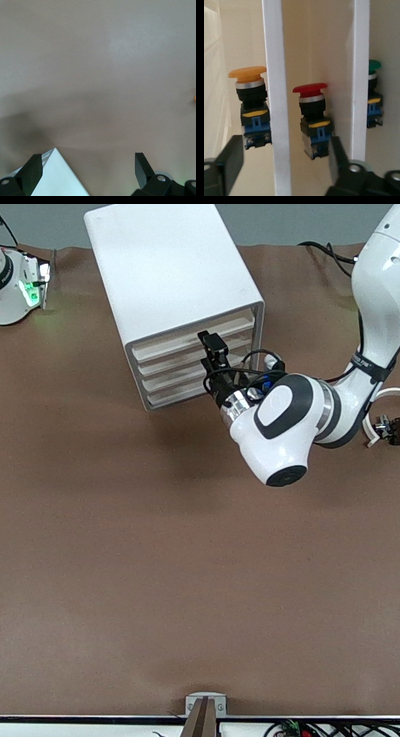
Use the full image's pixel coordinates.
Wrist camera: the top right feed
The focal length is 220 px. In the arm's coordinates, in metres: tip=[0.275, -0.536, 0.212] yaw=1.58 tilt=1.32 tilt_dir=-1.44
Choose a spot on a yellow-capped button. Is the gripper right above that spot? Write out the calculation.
Yellow-capped button: at (250, 102)
Spot straight below the gripper: (285, 153)
Gap right in the image ≈ -0.067 m
Gap up in the image ≈ 0.019 m
Image right, in the arm's axes = (cos(yaw), sin(yaw)) = (cos(1.58), sin(1.58)) = (-0.009, 1.000)
Image up, in the arm's axes = (-sin(yaw), cos(yaw)) = (-1.000, -0.009)
Move = gap right × image right + gap up × image up = -0.067 × (-0.009, 1.000) + 0.019 × (-1.000, -0.009) = (-0.018, -0.067) m
Target = tip + move = (0.275, -0.536) + (-0.018, -0.067) = (0.257, -0.603) m
Length of the move = √((-0.018)² + (-0.067)²) = 0.069 m
Lined up (within 0.02 m)? 0.069 ≥ 0.02, so no
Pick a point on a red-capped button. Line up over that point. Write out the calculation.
Red-capped button: at (311, 115)
Spot straight below the gripper: (285, 153)
Gap right in the image ≈ -0.075 m (as if seen from straight overhead; perspective puts the point's pixel right of the landing spot)
Gap up in the image ≈ -0.006 m (as if seen from straight overhead; perspective puts the point's pixel above the landing spot)
Image right, in the arm's axes = (cos(yaw), sin(yaw)) = (cos(1.58), sin(1.58)) = (-0.009, 1.000)
Image up, in the arm's axes = (-sin(yaw), cos(yaw)) = (-1.000, -0.009)
Move = gap right × image right + gap up × image up = -0.075 × (-0.009, 1.000) + (-0.006) × (-1.000, -0.009) = (0.007, -0.075) m
Target = tip + move = (0.275, -0.536) + (0.007, -0.075) = (0.282, -0.611) m
Length of the move = √(0.007² + (-0.075)²) = 0.075 m
Already lined up (within 0.02 m)? 0.075 ≥ 0.02, so no
